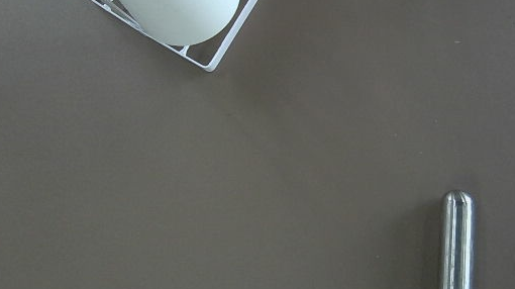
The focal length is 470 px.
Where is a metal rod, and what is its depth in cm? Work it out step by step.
Location: (457, 231)
Edge pixels: (441, 267), (472, 267)
Apparent size = 472 - 441 = 31 px
Actual size ≈ 2.1 cm
Depth = focal length × actual size / apparent size = 470 × 2.1 / 31 = 31.8 cm
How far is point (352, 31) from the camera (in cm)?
39.0
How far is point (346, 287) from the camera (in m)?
0.36
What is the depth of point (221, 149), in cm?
37.9
